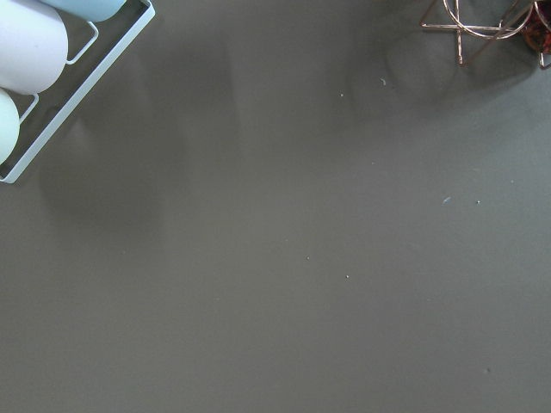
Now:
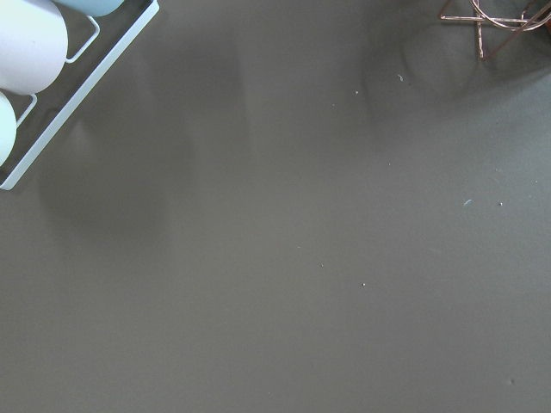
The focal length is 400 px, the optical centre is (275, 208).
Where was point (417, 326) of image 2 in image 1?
[396, 317]
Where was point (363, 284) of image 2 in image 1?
[346, 276]
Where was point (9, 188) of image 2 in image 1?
[12, 182]
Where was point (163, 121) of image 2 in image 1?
[158, 120]
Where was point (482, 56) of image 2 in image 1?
[461, 62]
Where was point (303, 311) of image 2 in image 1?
[289, 302]
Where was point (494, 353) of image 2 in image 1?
[470, 343]
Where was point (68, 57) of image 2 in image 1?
[68, 59]
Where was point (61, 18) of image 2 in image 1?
[62, 23]
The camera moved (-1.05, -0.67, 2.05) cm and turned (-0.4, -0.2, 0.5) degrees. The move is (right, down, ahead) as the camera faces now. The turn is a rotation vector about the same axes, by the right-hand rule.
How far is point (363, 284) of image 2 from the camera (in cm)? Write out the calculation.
Same point in image 1: (346, 276)
Lens distortion: small
With the camera's turn undone = (346, 276) rotated by (0.4, 0.2, -0.5) degrees = (348, 273)
Shift in x = 348 - 363 = -15 px
Pixels from centre = 348 - 275 = 73 px
Depth = (focal length · move right - pixels from centre · move ahead) / shift = (400 · (-1.05) - 73 · 2.05) / (-15) = (-420 - 149.65) / (-15) = -569.65 / (-15) = 38.0 cm
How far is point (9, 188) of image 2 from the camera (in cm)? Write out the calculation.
Same point in image 1: (12, 182)
Lens distortion: small
With the camera's turn undone = (12, 182) rotated by (0.4, 0.2, -0.5) degrees = (14, 182)
Shift in y = 182 - 188 = -6 px, too small to triangulate
Depth ≈ 36.3 cm
